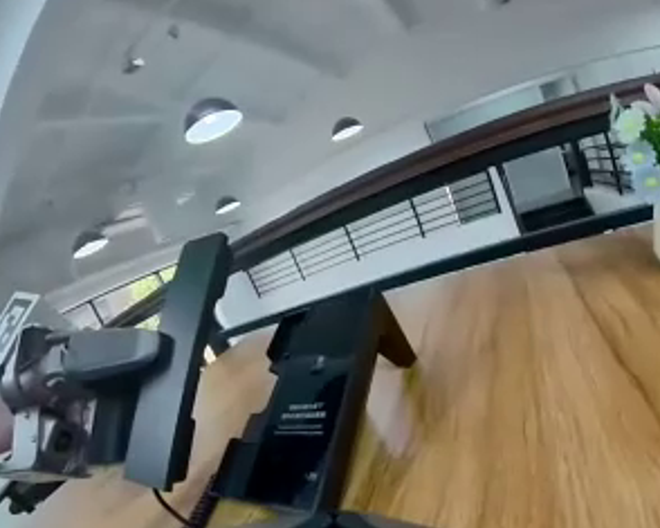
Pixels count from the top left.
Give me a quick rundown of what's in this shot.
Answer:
A tilted wide-angle view of a wooden tabletop with a black stand-like device on it, flowers at the right edge, and dome ceiling lamps and black railings in the background.
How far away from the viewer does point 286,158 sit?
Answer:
5.95 m
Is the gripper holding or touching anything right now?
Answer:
I can't tell for sure, since a flat black piece sits at the gripper mechanism on the left but it could be part of the gripper itself.
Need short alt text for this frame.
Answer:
Black device on a wooden table under dome lamps
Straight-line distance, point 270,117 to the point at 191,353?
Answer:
5.87 m
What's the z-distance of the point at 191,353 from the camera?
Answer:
0.21 m
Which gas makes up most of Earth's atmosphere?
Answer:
Nitrogen
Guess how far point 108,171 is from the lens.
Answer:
4.51 m
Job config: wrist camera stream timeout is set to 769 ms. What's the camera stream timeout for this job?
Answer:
769 ms
